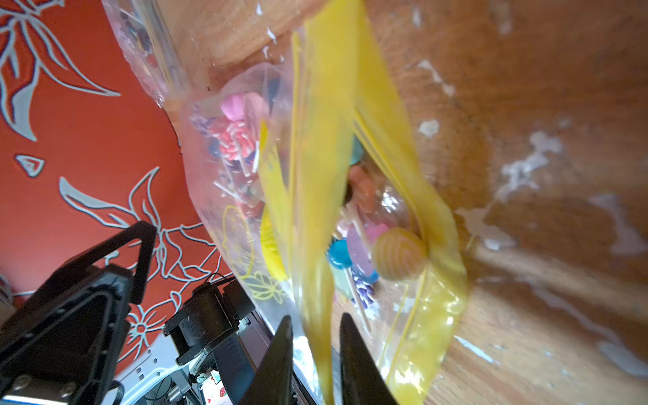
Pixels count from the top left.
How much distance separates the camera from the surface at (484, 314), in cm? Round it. ~9 cm
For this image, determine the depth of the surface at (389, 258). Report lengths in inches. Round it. ~3 in
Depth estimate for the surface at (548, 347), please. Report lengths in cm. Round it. ~7 cm
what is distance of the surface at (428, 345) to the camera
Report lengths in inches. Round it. ~5 in
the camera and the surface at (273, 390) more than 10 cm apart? no
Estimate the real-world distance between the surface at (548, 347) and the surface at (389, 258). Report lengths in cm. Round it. ~5 cm
